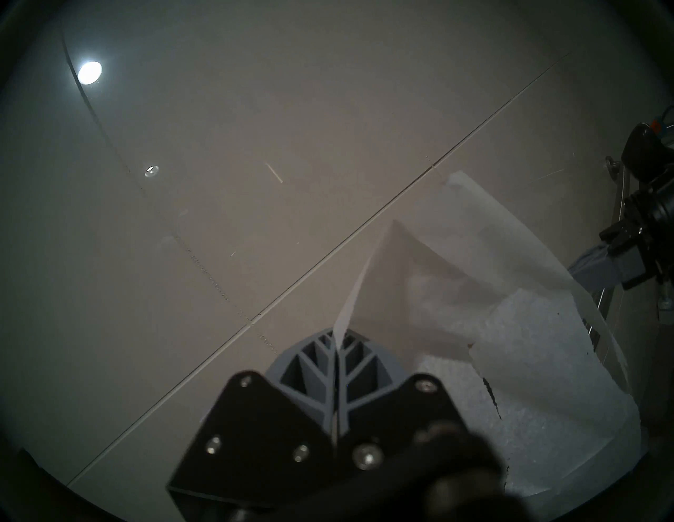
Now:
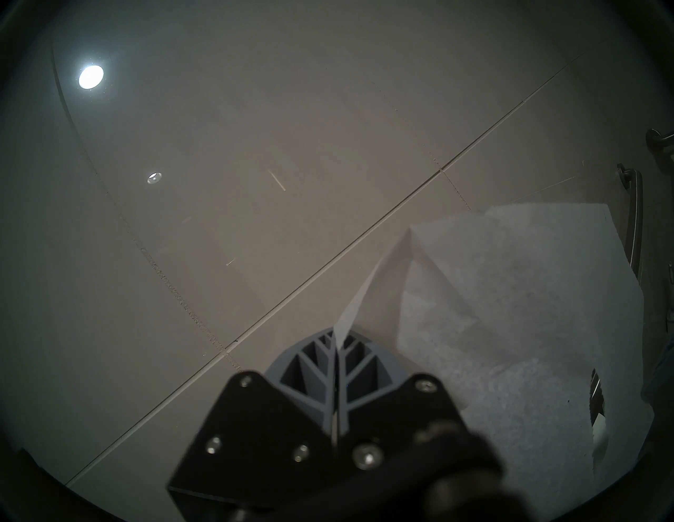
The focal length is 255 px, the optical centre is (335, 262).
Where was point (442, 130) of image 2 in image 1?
[434, 129]
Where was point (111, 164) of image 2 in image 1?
[137, 165]
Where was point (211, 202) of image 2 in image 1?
[230, 198]
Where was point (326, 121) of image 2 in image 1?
[329, 124]
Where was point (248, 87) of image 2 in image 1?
[258, 93]
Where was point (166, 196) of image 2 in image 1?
[190, 194]
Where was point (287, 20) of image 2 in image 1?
[290, 27]
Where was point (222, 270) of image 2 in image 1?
[242, 257]
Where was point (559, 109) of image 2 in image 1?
[549, 104]
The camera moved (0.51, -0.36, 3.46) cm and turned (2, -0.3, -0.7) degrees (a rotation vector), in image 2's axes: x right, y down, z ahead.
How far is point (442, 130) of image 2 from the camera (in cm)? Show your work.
In image 1: (434, 129)
Lens distortion: too large to triangulate
Estimated depth ≈ 30.5 cm
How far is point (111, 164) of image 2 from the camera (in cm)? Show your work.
In image 1: (137, 165)
Lens distortion: too large to triangulate
Estimated depth ≈ 18.6 cm
